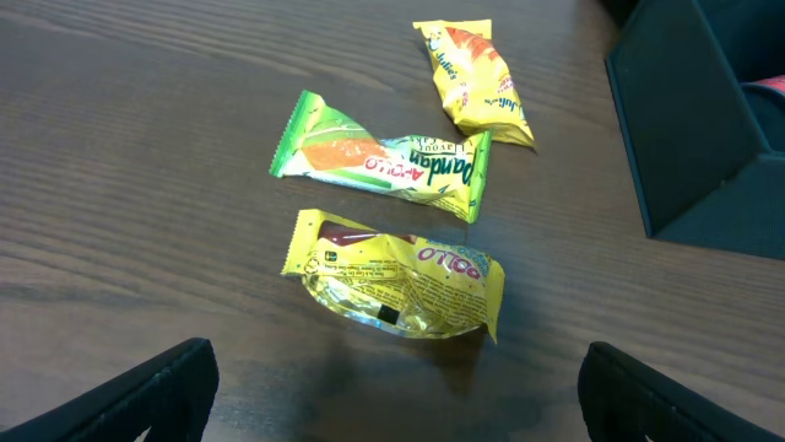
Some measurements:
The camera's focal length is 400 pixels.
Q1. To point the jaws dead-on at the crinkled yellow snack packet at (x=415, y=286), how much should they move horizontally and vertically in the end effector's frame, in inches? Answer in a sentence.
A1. In the gripper's own frame, pointing the fingers straight at the crinkled yellow snack packet at (x=415, y=286) calls for a shift of 0.4 in right and 1.4 in down.

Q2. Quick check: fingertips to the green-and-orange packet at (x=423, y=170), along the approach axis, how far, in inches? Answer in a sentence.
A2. The forward offset of the green-and-orange packet at (x=423, y=170) from the gripper's fingertips along the gripper's axis is 5.6 in.

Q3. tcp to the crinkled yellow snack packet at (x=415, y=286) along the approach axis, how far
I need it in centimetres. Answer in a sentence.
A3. To be level with the crinkled yellow snack packet at (x=415, y=286), the gripper must still advance 8.2 cm.

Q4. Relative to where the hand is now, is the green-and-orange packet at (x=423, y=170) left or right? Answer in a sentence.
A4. Horizontally, the green-and-orange packet at (x=423, y=170) is offset from the gripper to the right.

